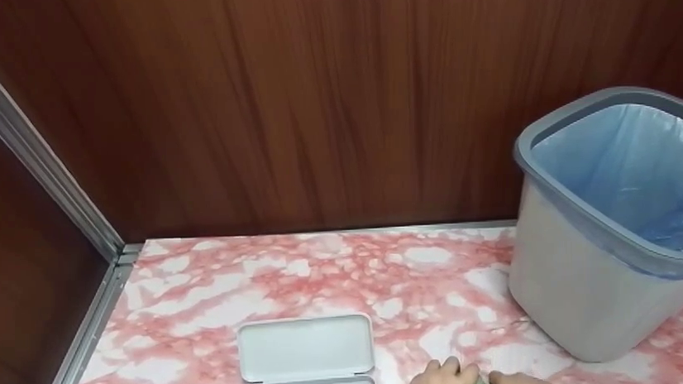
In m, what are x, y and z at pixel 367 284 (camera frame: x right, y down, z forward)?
(0.047, 0.166, 0.762)

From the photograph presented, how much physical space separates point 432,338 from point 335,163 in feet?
1.118

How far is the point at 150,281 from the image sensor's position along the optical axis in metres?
0.830

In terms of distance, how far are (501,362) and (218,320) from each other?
0.468m

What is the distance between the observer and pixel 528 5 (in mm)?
584

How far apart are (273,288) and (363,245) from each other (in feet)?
0.607

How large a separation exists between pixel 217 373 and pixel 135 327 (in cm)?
18.9

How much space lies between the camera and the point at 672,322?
0.638 meters

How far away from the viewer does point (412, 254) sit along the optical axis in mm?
799

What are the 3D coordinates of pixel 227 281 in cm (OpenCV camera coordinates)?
(-21.1, 16.8, 80.7)

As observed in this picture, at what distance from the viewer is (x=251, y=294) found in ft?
2.552

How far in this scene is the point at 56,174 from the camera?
78.5cm

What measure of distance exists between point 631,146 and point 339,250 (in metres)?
0.501

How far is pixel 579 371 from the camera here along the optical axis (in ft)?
1.970

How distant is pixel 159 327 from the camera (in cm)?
75.1

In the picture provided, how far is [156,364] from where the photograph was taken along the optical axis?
2.304ft

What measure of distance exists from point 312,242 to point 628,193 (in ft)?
1.762

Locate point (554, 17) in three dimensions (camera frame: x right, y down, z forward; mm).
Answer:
(287, -233, 592)
